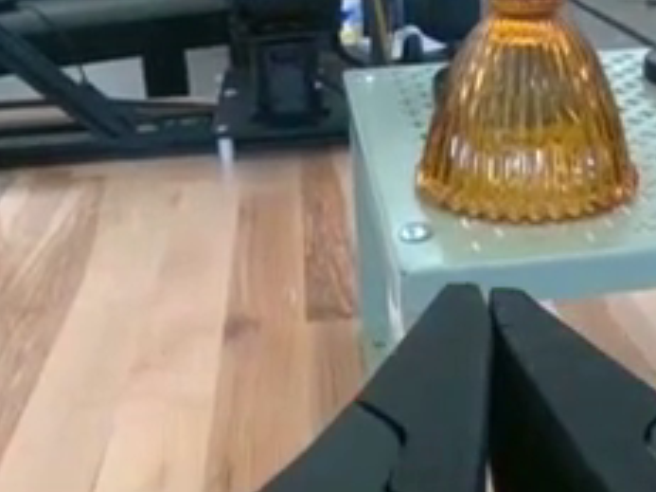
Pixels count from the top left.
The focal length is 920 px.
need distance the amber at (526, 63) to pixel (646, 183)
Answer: Around 5.4 centimeters, point to point.
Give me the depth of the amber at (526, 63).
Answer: Maybe 26.3 centimeters.
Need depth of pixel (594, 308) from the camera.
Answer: That's 48.4 centimeters.
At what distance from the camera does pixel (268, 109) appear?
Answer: Around 76.0 centimeters.
